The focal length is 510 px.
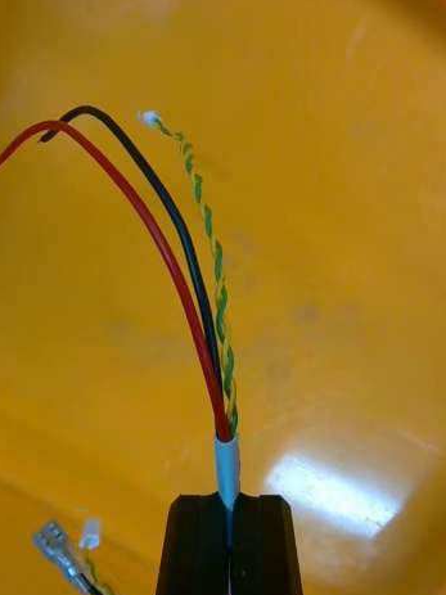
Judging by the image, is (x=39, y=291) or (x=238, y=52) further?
(x=39, y=291)

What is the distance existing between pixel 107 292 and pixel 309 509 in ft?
0.438

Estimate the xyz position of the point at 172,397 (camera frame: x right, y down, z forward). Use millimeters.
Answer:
(-21, 42, 217)

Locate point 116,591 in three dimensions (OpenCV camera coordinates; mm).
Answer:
(-49, 136, 244)

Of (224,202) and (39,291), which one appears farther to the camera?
(39,291)

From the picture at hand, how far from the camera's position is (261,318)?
0.198 m

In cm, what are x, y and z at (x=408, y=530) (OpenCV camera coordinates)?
(8.4, 10.5, 23.4)

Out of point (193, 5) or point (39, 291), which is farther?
point (39, 291)

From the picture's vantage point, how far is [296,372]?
206mm

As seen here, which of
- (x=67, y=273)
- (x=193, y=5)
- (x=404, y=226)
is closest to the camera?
(x=193, y=5)

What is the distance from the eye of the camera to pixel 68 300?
0.204 meters

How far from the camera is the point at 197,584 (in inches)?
3.27

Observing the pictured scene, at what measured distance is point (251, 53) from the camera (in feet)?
0.526

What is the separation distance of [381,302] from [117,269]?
0.101 metres

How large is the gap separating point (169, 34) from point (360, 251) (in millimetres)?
99

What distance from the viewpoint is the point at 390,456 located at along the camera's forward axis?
0.218m

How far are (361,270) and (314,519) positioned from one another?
12.2 centimetres

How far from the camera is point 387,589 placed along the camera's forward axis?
0.251 m

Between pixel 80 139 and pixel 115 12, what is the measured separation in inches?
1.72

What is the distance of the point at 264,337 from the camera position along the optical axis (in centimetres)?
20.1

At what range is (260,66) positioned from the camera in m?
0.162

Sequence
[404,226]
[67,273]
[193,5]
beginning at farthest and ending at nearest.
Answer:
[67,273], [404,226], [193,5]
